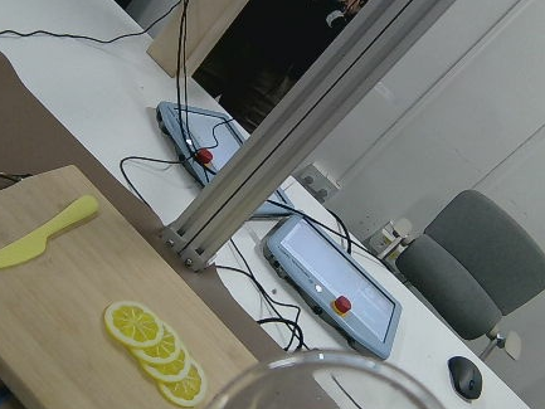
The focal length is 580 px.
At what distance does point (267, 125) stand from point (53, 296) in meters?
0.274

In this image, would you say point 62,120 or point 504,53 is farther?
point 504,53

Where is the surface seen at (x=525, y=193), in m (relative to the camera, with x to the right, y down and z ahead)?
(1.046, -0.048, 2.421)

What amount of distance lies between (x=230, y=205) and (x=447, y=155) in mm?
1983

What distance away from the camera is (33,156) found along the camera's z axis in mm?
667

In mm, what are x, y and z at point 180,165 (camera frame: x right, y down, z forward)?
(-172, -73, 1082)

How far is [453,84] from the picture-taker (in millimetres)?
2377

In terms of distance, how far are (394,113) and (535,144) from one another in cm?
57.2

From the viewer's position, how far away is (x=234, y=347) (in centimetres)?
64.5

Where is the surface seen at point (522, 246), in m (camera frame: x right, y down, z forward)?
(0.881, 0.145, 2.068)

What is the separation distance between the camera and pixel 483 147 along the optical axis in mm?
2417

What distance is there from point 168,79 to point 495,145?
158.3cm

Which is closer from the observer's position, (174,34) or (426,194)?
(174,34)

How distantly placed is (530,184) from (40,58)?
202.9cm

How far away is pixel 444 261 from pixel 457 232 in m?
0.118

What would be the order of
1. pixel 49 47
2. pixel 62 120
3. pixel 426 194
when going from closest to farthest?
pixel 62 120
pixel 49 47
pixel 426 194

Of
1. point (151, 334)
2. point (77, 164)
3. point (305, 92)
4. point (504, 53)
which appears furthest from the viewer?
point (504, 53)

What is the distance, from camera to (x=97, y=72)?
1.125m

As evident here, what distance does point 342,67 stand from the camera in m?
0.583

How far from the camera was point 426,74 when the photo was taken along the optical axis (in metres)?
2.399

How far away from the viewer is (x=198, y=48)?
4.349 ft

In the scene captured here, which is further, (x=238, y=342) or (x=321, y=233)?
(x=321, y=233)

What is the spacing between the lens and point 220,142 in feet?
3.916
